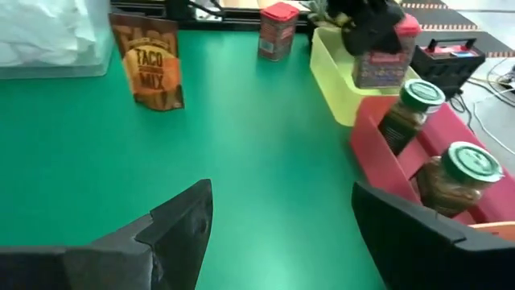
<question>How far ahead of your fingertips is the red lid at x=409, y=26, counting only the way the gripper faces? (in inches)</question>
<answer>9.6 in</answer>
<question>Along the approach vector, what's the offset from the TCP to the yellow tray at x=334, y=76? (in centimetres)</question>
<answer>31.0 cm</answer>
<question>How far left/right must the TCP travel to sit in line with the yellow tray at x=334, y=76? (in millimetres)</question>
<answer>Right 100 mm</answer>
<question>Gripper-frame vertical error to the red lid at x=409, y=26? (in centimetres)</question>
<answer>Up 8.1 cm</answer>
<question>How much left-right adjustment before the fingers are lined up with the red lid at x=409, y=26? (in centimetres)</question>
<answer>Right 16.5 cm</answer>
